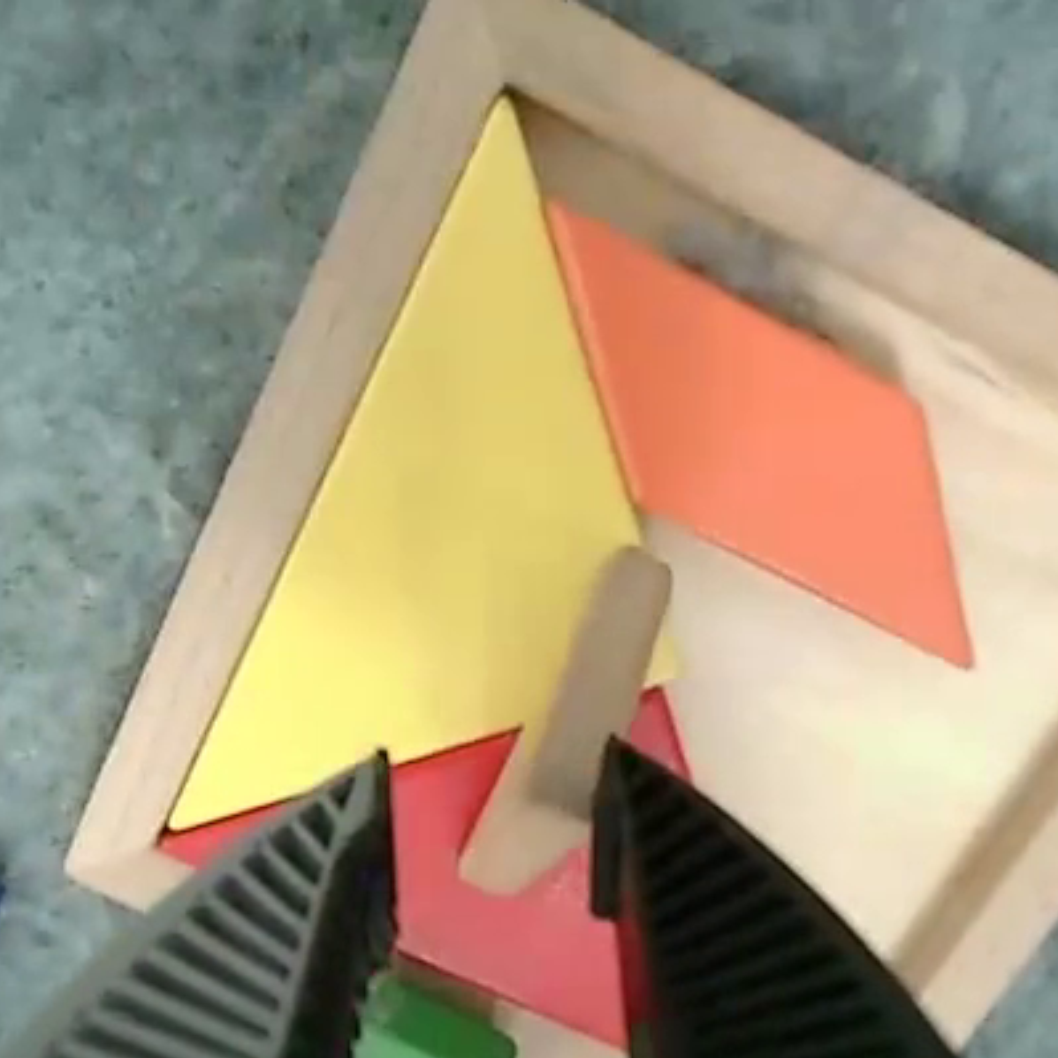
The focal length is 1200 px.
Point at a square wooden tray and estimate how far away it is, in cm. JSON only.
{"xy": [293, 428], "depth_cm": 12.7}
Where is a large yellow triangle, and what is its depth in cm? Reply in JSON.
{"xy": [433, 505], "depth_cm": 12.7}
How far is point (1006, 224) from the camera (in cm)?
12.7
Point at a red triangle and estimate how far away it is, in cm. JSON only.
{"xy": [552, 942], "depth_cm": 14.7}
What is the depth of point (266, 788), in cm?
14.0
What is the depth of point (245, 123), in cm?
12.4
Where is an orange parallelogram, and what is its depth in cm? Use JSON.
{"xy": [762, 468], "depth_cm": 12.7}
